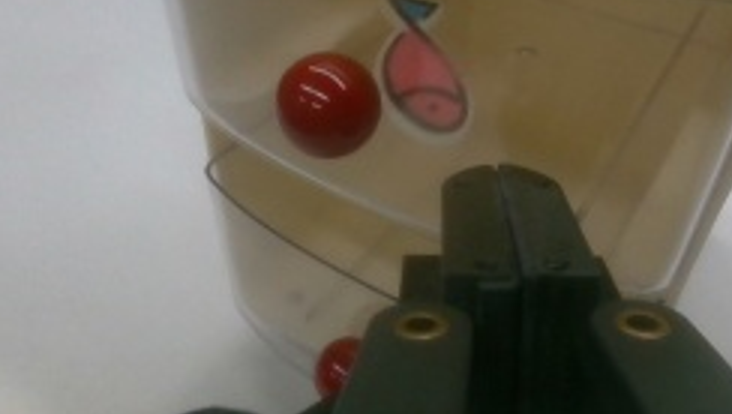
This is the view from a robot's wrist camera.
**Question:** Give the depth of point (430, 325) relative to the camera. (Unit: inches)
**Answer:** Looks like 2.9 in.

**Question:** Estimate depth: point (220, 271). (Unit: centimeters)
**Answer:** 26.4 cm from the camera.

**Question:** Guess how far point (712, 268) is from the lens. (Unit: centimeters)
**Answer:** 25.9 cm or so.

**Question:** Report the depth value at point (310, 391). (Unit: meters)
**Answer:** Somewhere near 0.224 m.

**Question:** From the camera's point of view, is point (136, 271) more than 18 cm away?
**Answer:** Yes

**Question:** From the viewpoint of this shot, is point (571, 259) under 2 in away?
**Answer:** No

